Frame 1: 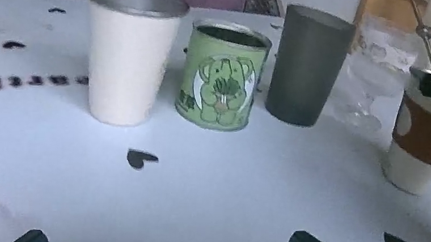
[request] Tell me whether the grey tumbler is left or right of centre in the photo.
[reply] right
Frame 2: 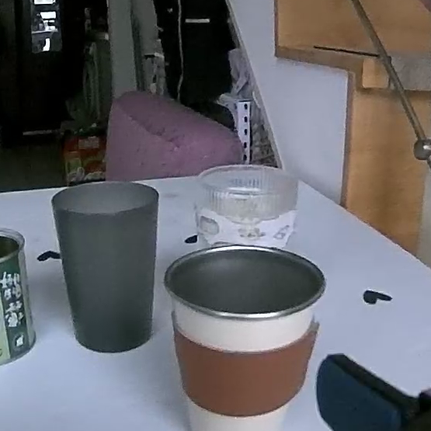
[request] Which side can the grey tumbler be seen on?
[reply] left
